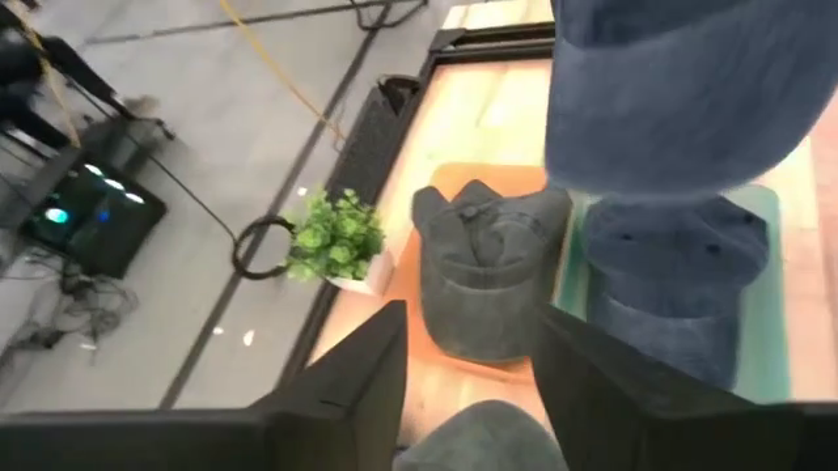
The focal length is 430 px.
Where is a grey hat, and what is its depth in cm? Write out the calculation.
Position in the image: (490, 234)
Opposite edges: (421, 264), (553, 278)
Size in pixels = √((553 - 421)² + (278 - 264)²) = 133 px
True size ≈ 15.4 cm
Distance = focal length · true size / size in pixels = 430 · 15.4 / 133 = 49.8 cm
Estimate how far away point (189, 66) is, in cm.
336.5
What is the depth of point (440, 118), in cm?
74.5
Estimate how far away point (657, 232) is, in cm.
40.5
